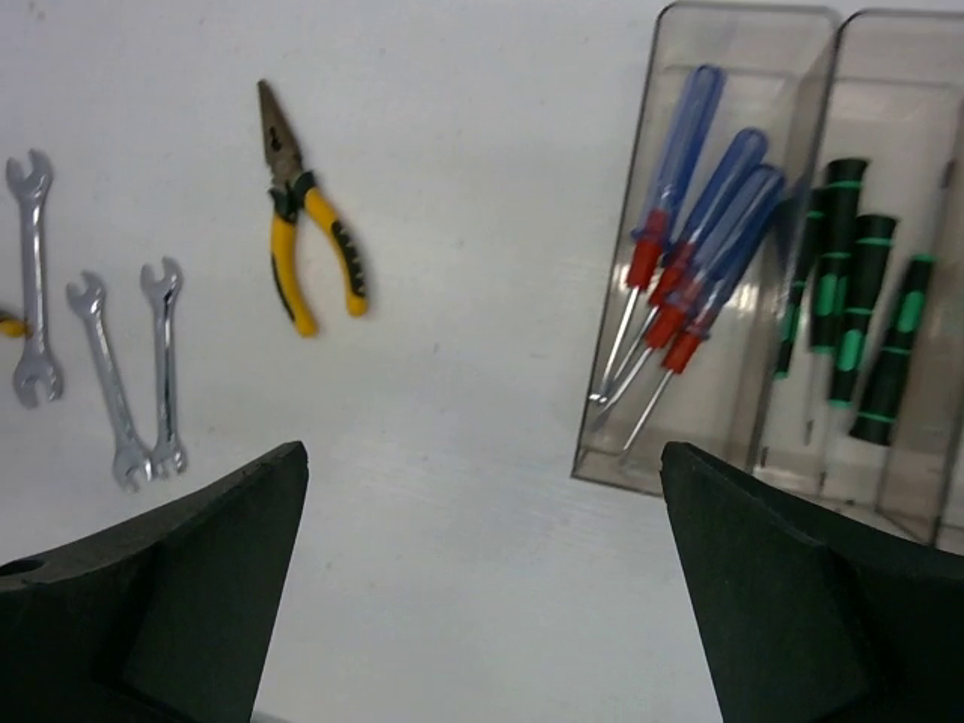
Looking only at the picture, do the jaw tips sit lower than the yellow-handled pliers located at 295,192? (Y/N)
Y.
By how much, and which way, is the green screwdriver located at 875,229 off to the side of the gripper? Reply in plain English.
The side-to-side move that centers the gripper on the green screwdriver located at 875,229 is 196 millimetres right.
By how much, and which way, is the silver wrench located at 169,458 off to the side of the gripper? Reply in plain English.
The side-to-side move that centers the gripper on the silver wrench located at 169,458 is 218 millimetres left.
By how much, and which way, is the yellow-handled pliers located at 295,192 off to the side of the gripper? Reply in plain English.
The side-to-side move that centers the gripper on the yellow-handled pliers located at 295,192 is 116 millimetres left.
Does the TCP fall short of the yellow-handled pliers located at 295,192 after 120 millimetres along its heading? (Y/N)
Y
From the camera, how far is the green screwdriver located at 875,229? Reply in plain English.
The picture puts the green screwdriver located at 875,229 at a depth of 292 millimetres.
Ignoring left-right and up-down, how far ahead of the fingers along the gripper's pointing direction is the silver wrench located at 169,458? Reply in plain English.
Along the gripper's pointing direction, the silver wrench located at 169,458 lies ahead of the fingertips by 143 millimetres.
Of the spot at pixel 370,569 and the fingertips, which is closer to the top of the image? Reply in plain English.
The fingertips are nearer the top of the image than the spot at pixel 370,569.
